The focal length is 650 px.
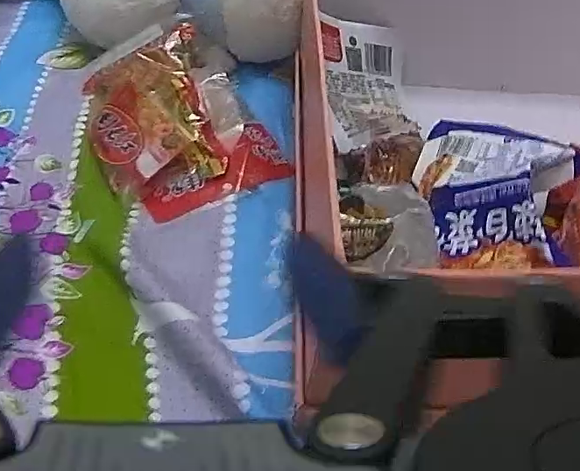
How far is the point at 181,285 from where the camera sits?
36.0 cm

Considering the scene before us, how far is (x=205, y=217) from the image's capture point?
0.396 m

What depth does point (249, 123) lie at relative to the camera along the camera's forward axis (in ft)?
1.457

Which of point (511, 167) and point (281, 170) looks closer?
point (511, 167)

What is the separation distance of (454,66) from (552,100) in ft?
0.313

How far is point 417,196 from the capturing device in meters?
0.344

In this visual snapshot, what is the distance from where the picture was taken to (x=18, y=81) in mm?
477

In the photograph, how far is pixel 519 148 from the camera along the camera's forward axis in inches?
14.82

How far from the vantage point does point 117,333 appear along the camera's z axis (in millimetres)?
329

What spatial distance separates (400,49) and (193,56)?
0.531 ft

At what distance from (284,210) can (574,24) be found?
0.285 m

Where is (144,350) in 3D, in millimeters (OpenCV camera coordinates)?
(-72, 61, 328)

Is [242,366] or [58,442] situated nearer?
[58,442]

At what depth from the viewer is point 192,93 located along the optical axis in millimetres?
436

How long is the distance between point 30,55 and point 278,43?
211mm

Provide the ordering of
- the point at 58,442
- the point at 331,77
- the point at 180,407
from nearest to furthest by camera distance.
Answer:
the point at 58,442 < the point at 180,407 < the point at 331,77

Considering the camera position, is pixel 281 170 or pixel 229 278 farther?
pixel 281 170

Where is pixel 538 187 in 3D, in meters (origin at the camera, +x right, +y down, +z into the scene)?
(0.143, -0.021, 0.355)

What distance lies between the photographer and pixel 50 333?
319mm

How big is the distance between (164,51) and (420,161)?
21.0cm

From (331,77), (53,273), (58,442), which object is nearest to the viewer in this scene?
(58,442)

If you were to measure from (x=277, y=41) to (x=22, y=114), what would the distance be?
0.663 feet

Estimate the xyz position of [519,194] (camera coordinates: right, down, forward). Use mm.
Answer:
(125, -17, 337)
